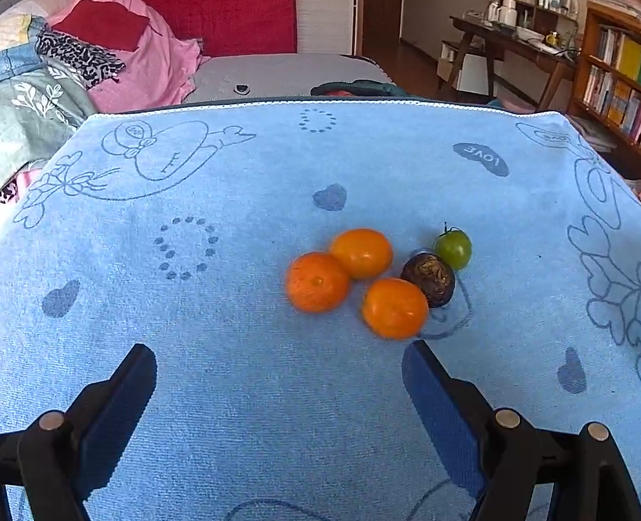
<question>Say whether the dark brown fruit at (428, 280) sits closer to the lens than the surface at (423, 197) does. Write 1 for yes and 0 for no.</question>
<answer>1</answer>
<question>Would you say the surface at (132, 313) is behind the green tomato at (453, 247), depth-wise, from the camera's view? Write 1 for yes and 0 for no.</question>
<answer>0</answer>
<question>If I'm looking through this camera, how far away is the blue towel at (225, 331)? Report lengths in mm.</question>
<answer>214 millimetres</answer>
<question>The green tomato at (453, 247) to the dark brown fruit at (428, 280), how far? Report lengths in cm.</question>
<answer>4.1 centimetres</answer>
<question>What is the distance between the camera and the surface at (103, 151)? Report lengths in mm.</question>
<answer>348 millimetres</answer>
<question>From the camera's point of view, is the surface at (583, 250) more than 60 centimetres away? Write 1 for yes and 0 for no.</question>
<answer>0</answer>
